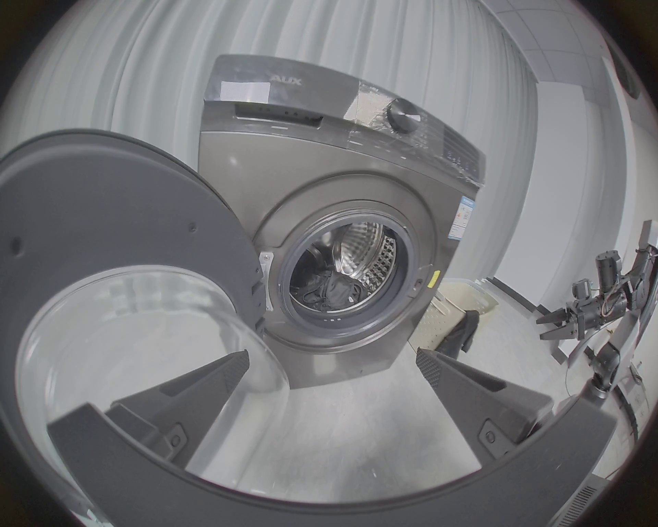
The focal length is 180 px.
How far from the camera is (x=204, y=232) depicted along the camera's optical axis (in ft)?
0.456

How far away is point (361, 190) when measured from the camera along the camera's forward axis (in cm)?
29.3

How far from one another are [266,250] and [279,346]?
0.252 metres

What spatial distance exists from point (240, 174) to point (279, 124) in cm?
8.9

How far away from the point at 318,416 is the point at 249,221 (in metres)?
0.631

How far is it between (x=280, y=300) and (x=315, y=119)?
1.063 ft

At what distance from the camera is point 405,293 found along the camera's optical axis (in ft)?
1.484

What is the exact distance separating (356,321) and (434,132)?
47.9cm

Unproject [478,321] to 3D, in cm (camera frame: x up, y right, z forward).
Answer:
(-23.8, 60.2, 56.3)

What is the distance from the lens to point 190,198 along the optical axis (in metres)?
0.114

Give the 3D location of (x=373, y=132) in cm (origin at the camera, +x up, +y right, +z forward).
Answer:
(20.1, 7.0, 23.4)

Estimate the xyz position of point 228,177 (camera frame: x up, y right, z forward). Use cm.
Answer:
(12.3, -14.5, 22.1)

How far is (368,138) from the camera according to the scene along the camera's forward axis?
240mm

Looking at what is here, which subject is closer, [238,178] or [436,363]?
[436,363]

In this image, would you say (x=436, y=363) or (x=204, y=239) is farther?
(x=204, y=239)

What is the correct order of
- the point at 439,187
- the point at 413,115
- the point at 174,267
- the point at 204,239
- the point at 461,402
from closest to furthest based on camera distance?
the point at 461,402, the point at 174,267, the point at 204,239, the point at 413,115, the point at 439,187

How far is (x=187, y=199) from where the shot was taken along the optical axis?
11.2 cm

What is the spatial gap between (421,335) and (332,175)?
32.64 inches

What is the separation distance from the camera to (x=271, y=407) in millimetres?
200

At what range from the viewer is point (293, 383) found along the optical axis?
52.3cm

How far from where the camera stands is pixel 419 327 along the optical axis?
0.783m

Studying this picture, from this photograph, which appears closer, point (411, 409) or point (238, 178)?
point (238, 178)

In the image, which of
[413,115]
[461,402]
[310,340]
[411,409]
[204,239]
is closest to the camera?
[461,402]
